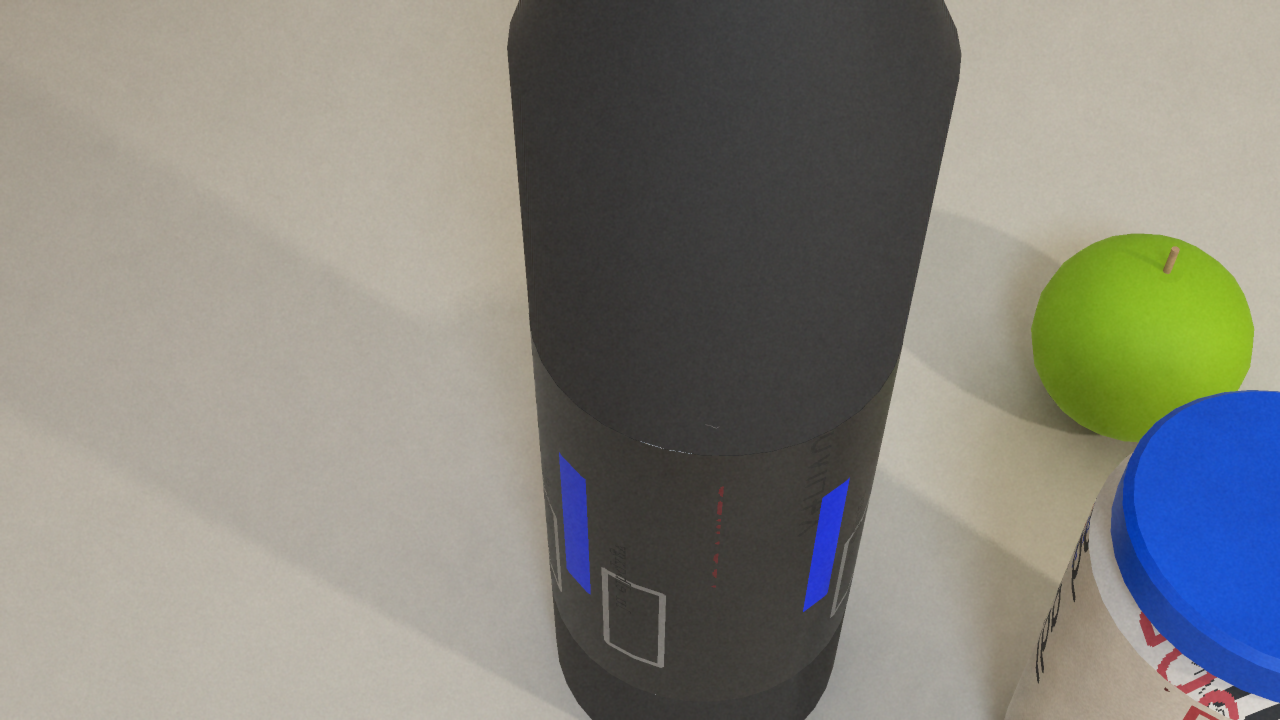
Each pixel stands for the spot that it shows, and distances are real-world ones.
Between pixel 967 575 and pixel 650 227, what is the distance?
253mm

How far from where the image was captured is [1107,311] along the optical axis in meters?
0.47

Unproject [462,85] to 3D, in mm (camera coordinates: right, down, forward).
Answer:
(-76, -118, 636)

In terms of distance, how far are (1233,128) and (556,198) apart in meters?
0.43

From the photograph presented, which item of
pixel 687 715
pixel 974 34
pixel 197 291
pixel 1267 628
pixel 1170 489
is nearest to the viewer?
pixel 1267 628

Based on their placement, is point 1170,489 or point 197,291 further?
point 197,291

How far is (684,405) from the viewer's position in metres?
0.31

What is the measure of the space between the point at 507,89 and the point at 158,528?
0.807ft

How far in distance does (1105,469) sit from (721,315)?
26.9 centimetres

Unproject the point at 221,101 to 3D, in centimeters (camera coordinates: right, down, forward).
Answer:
(-17.8, -11.0, 62.9)

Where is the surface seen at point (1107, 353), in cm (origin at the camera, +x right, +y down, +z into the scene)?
(14.9, -0.2, 47.4)

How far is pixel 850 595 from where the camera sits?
476 millimetres

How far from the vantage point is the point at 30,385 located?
0.53 metres

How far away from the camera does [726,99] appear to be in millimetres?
254

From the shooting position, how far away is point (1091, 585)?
0.35m

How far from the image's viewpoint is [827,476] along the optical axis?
33.9 cm

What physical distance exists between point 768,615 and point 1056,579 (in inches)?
5.70

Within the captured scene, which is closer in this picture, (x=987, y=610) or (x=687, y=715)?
(x=687, y=715)

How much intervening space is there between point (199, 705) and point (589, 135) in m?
0.27

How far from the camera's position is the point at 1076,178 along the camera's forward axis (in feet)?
1.97

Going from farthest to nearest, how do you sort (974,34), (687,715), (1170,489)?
(974,34)
(687,715)
(1170,489)

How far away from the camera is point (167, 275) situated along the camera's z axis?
0.56 meters

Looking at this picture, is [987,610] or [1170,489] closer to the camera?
[1170,489]
